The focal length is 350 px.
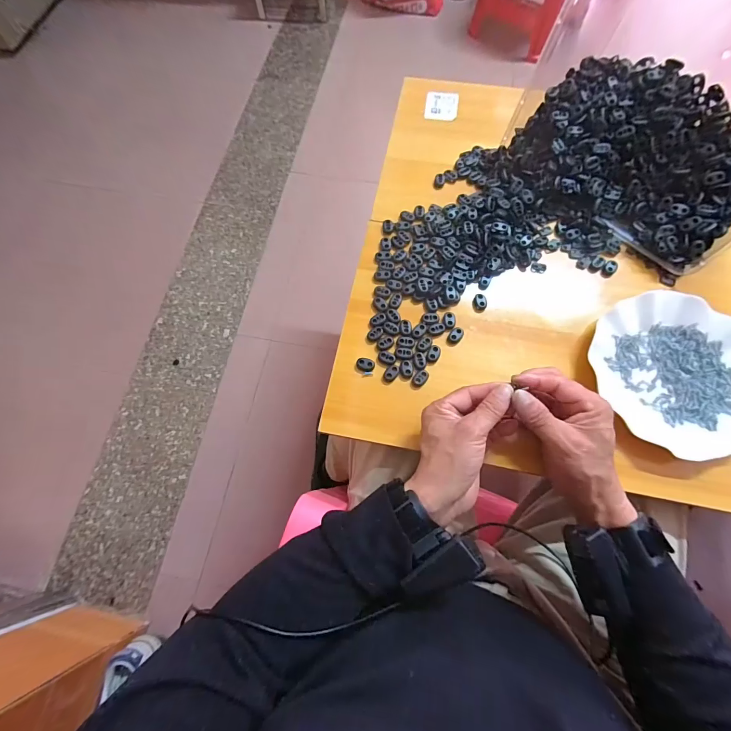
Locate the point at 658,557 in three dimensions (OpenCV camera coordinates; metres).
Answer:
(0.243, 0.160, 0.295)

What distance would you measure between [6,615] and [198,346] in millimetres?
659

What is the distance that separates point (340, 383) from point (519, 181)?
36.8 cm

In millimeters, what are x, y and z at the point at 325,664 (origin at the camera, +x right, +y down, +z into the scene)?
(-32, 239, 284)

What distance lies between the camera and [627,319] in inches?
16.45

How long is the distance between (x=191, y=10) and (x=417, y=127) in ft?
5.519

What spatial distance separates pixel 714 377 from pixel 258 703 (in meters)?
0.540

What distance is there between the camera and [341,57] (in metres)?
1.325

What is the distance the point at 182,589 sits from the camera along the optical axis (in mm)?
767

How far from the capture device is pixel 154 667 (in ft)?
0.849

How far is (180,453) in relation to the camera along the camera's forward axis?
2.912 feet

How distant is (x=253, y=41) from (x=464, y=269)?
166.9 centimetres

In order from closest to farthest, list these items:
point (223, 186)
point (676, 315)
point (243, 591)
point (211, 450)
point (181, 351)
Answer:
point (243, 591)
point (676, 315)
point (211, 450)
point (181, 351)
point (223, 186)

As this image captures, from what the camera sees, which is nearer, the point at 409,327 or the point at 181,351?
the point at 409,327

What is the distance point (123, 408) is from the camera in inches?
36.40

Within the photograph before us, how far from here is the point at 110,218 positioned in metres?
1.004

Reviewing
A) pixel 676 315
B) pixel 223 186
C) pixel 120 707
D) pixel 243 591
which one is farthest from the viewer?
pixel 223 186

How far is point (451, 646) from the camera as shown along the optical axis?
0.946 ft

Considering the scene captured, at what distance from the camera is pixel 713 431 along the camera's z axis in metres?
0.375

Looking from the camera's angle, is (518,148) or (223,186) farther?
(223,186)

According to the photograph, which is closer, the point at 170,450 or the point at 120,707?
the point at 120,707

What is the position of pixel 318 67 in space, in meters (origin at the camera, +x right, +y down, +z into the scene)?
(-0.183, -1.166, 1.387)

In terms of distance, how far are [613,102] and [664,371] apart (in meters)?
0.346
